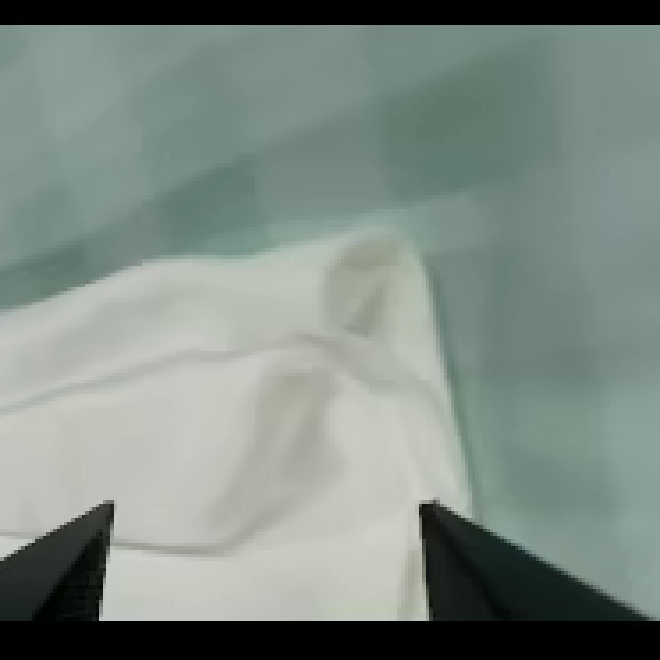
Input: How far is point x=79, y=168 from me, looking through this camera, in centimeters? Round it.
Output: The camera is 27 centimeters from point x=79, y=168.
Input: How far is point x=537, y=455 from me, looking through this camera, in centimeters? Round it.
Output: The camera is 20 centimeters from point x=537, y=455.
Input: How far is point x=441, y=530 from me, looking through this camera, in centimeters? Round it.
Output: The camera is 18 centimeters from point x=441, y=530.
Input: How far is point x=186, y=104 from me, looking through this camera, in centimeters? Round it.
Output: The camera is 23 centimeters from point x=186, y=104.
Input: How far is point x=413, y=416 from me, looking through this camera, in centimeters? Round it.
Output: The camera is 22 centimeters from point x=413, y=416.
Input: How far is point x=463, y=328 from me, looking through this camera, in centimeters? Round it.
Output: The camera is 20 centimeters from point x=463, y=328.
